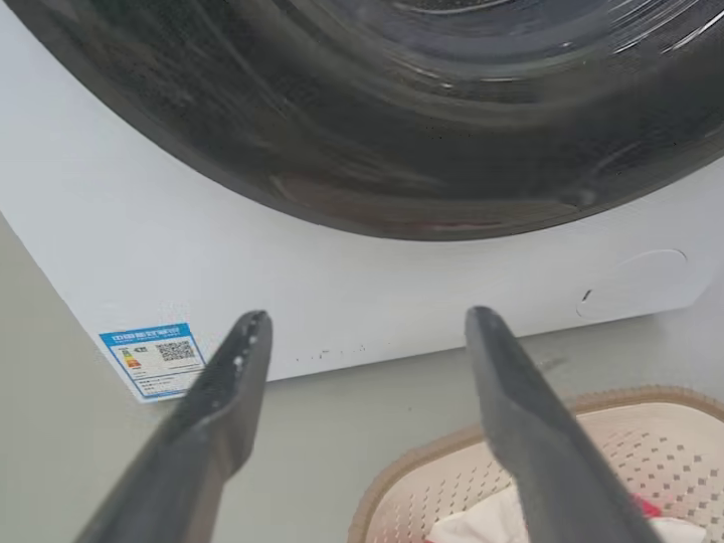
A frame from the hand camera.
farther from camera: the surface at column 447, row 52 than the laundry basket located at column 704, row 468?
No

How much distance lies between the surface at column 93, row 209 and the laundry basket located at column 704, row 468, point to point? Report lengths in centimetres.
~47.3 centimetres

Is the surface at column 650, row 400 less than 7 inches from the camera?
No

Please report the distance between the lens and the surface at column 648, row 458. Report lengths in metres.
~0.390 metres

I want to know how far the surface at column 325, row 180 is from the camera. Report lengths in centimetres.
~30.3 centimetres

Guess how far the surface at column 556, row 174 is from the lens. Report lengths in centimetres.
~33.1 centimetres

